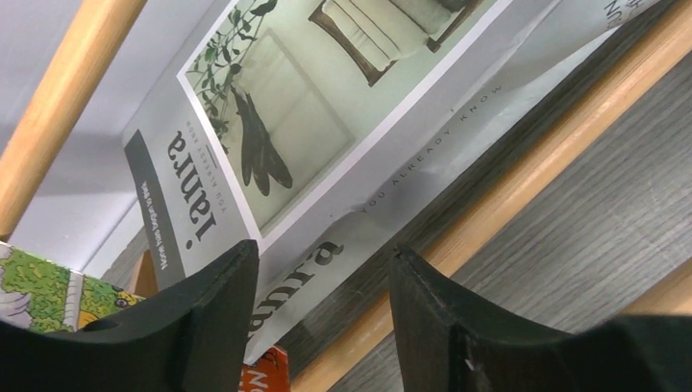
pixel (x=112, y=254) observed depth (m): 0.298
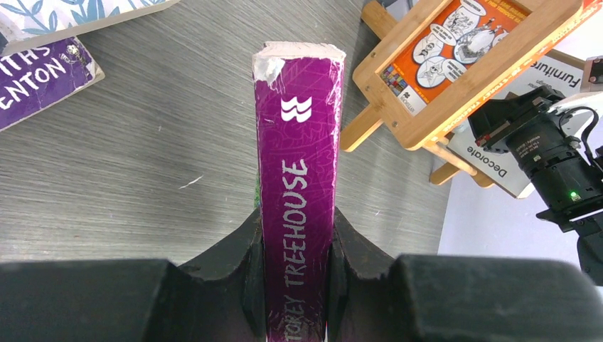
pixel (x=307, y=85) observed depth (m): 0.077
